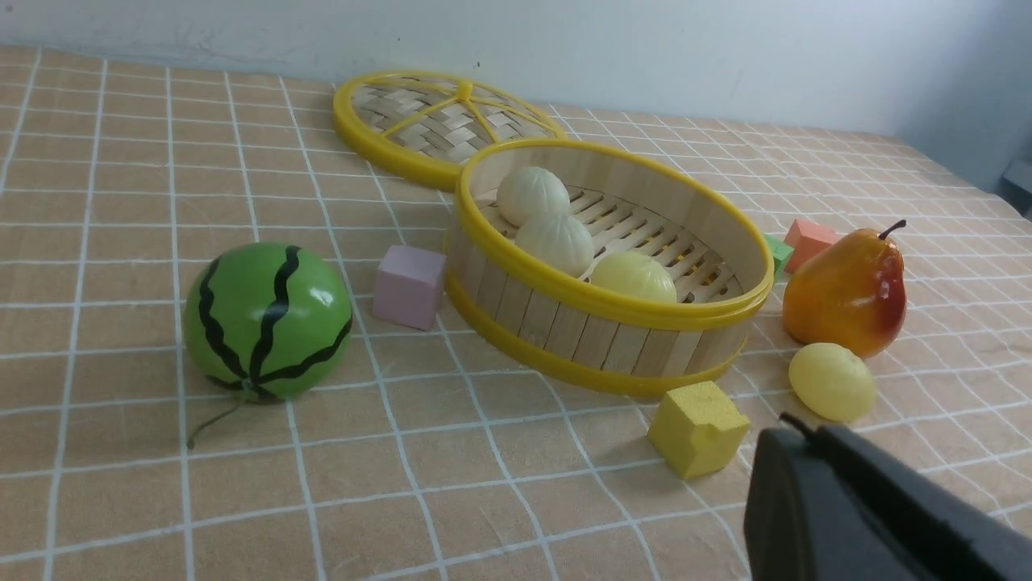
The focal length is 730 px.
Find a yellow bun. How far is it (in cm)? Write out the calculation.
Location: (829, 374)
Edge pixels: (810, 409), (855, 356)
Size in pixels = sqrt((855 - 810)^2 + (409 - 356)^2) = 70 px
Real size ≈ 4.4 cm
Depth = focal length * real size / size in pixels = 730 * 4.4 / 70 = 45.9 cm
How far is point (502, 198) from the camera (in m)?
0.505
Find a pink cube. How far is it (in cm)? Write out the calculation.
Location: (409, 273)
Edge pixels: (400, 323), (417, 249)
Size in pixels = sqrt((417 - 400)^2 + (323 - 249)^2) = 76 px
Real size ≈ 4.6 cm
Depth = focal length * real size / size in pixels = 730 * 4.6 / 76 = 44.2 cm
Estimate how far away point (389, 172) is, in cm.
59.2
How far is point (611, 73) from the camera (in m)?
0.847
